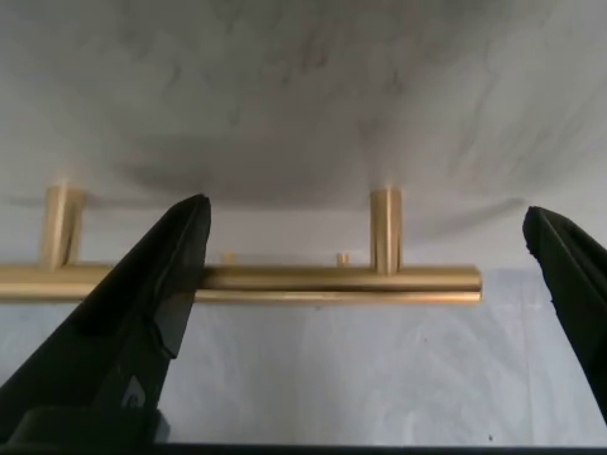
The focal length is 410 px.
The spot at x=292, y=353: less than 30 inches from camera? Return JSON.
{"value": true}
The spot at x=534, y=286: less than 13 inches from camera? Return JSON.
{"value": false}
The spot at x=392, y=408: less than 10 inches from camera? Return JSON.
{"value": false}
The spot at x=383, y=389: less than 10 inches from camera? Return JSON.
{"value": false}
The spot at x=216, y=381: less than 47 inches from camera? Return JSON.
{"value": true}
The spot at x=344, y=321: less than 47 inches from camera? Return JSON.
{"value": true}
